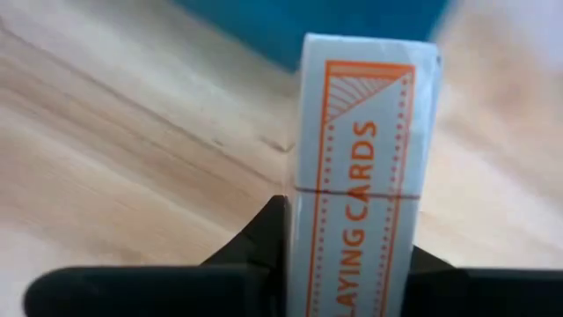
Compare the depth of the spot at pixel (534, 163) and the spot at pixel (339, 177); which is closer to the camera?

The spot at pixel (339, 177).

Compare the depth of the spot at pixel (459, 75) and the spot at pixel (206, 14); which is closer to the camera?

The spot at pixel (206, 14).

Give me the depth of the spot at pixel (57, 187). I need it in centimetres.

13 cm.

